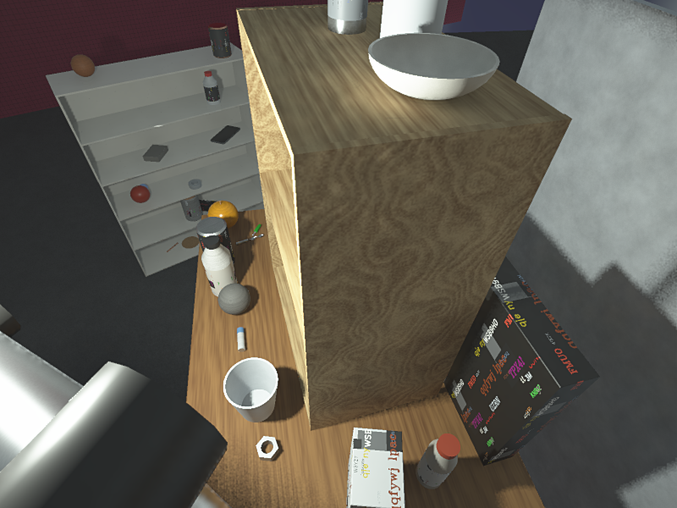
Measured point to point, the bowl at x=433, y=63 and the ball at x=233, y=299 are 578 millimeters apart.
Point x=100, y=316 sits 1762 millimeters from the camera.
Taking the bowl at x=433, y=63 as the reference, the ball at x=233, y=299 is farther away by 396 millimeters.
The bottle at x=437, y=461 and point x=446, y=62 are 505 millimeters apart.
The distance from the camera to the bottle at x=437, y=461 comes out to 536 millimeters.
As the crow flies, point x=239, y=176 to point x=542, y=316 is 1683 millimeters.
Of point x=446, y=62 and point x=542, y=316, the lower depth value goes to point x=446, y=62.
